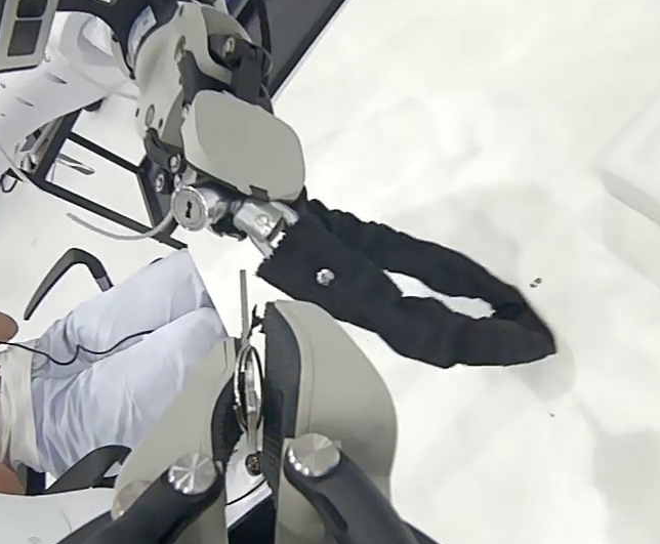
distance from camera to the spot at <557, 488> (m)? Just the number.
0.352
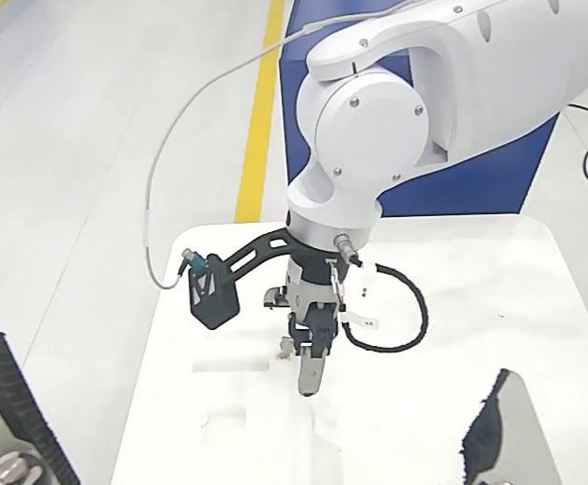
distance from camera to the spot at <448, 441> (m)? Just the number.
0.479
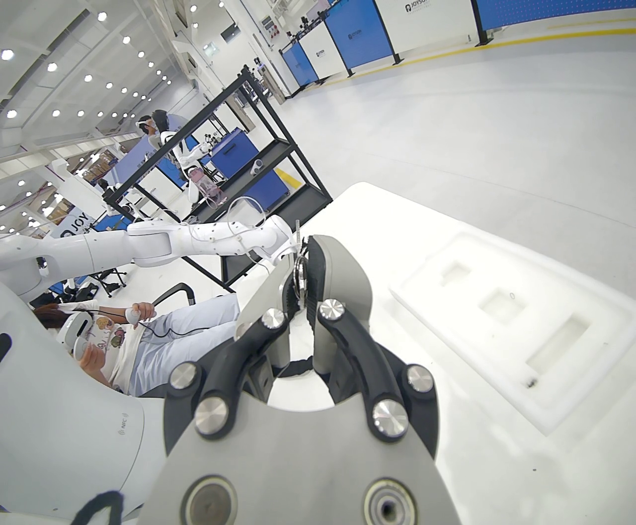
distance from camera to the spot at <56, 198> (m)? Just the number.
4.854
